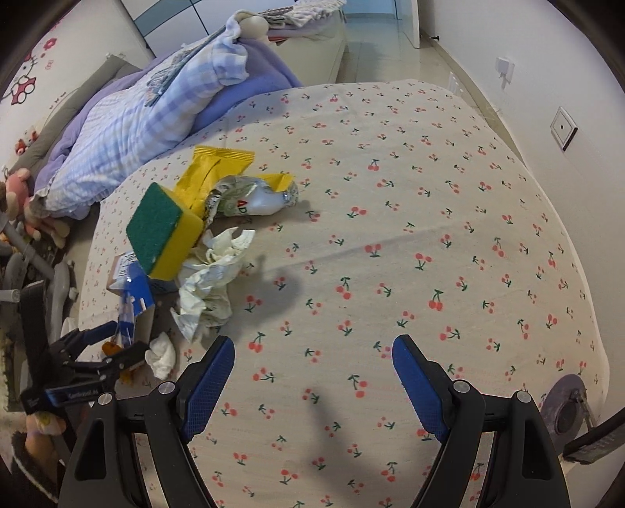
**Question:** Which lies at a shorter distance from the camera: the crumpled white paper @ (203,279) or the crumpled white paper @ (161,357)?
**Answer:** the crumpled white paper @ (203,279)

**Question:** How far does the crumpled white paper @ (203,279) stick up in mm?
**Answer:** 61 millimeters

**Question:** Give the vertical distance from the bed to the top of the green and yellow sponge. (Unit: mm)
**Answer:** 84 millimeters

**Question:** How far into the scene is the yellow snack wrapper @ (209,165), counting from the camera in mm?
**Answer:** 201 millimeters

